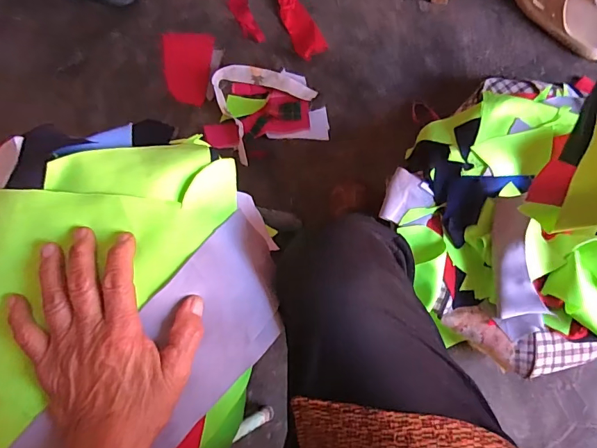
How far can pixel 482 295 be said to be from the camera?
663 mm

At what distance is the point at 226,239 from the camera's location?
0.365 meters

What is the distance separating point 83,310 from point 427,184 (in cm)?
50.0

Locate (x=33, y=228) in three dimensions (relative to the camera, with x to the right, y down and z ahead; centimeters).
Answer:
(-20.5, 0.4, 35.8)

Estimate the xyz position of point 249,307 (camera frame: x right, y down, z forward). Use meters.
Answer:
(-0.039, 0.067, 0.353)

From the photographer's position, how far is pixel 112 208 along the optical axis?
35.3cm

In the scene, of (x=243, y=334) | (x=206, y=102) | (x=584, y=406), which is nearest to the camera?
(x=243, y=334)

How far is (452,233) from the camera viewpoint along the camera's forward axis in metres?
0.646

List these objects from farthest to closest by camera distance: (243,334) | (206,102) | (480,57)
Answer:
(206,102) → (480,57) → (243,334)

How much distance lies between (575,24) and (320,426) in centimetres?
78.0

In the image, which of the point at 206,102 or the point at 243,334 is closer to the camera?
the point at 243,334

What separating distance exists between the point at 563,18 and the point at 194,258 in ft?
2.474

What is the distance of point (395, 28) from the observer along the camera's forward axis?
2.611ft

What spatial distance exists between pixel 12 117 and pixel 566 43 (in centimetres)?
104.4

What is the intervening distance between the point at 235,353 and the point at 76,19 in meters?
0.878

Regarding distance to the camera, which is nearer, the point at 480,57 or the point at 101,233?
the point at 101,233

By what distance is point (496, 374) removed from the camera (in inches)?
27.71

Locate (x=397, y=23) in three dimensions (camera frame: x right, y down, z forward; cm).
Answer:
(19.0, -38.1, 79.8)

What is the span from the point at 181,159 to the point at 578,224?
38.9 centimetres

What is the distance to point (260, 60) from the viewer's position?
846mm

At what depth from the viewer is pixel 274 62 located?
0.837 metres

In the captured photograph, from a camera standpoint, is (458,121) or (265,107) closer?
(458,121)

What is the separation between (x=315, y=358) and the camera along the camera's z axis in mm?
330
